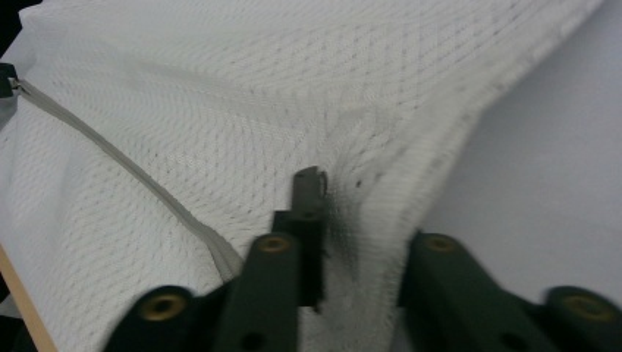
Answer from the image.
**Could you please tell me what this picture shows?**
Black gripper fingers are at a fold of white, textured fabric that has a grey zipper and lies on a pale surface.

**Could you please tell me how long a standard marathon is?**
A standard marathon is about 42.2 kilometres long.

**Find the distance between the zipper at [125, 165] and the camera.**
19.7 cm

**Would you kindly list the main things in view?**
White mesh fabric, a grey zipper, black gripper fingers, a pale surface.

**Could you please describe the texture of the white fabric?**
The white fabric has a mesh-like texture with rows of small dimples.

